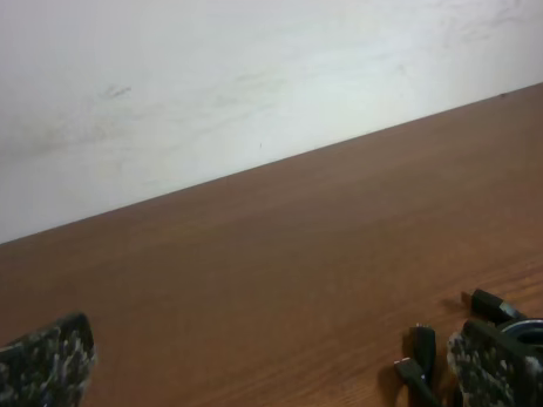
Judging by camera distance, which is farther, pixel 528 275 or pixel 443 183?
pixel 443 183

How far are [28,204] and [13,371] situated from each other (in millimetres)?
610

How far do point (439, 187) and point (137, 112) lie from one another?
43.4cm

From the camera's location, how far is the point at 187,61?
55.3cm

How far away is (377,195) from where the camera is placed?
0.487 metres

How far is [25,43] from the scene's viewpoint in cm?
49.8

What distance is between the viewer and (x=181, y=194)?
2.020 ft

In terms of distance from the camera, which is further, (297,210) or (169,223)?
(169,223)

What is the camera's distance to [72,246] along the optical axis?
1.767ft

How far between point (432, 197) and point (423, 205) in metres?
0.021

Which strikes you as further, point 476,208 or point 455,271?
point 476,208

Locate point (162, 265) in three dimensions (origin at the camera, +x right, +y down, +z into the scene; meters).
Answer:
(-0.128, 0.073, 0.451)

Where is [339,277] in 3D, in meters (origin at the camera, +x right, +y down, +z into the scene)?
(0.067, 0.072, 0.370)

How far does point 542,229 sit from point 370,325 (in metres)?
0.208

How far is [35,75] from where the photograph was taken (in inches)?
20.30

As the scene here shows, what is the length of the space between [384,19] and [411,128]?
184mm

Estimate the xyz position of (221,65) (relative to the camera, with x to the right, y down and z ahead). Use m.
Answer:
(-0.074, -0.206, 0.566)

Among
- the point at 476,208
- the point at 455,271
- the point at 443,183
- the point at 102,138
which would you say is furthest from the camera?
the point at 102,138

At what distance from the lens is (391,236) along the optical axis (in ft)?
1.338

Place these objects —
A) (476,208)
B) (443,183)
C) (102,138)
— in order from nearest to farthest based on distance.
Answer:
(476,208) → (443,183) → (102,138)

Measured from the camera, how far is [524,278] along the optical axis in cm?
31.8

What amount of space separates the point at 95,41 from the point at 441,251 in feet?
1.658

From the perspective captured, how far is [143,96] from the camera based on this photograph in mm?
559
